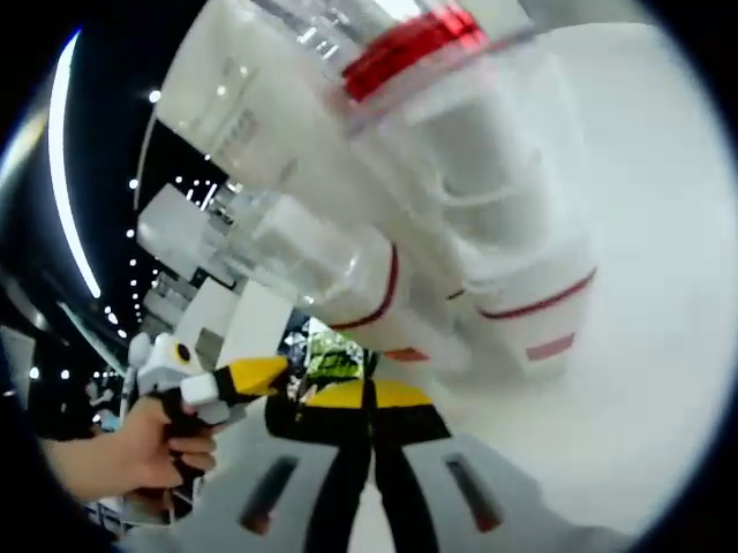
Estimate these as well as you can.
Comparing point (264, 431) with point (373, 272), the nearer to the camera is point (373, 272).
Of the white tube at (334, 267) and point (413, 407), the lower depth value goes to the white tube at (334, 267).
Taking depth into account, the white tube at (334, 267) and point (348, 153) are 3 cm apart.
